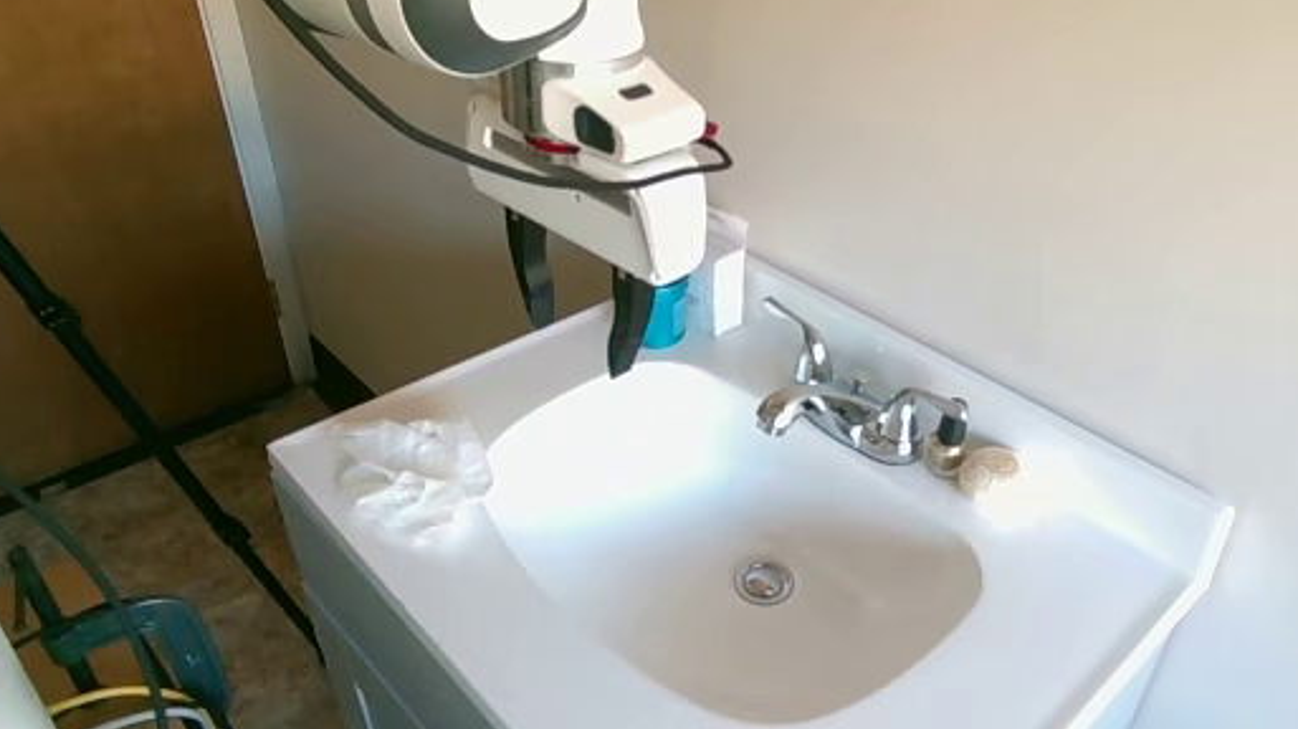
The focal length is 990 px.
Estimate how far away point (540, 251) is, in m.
0.70
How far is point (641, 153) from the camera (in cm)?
55.3
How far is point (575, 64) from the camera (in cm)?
55.7
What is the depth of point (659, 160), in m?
0.57
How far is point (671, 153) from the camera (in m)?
0.57
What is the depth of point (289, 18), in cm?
53.8
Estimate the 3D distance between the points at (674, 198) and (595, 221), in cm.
6.5
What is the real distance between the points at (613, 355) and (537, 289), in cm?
8.8
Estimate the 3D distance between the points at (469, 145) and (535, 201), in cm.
7.2
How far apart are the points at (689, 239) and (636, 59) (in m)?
0.11
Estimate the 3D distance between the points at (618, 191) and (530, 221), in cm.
11.4
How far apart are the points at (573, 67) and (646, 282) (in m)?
0.15
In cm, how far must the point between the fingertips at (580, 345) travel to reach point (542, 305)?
4.3
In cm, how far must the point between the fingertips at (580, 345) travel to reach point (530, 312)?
4.7
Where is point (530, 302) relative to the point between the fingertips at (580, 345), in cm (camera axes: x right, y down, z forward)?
-3.8, -3.1, 0.5
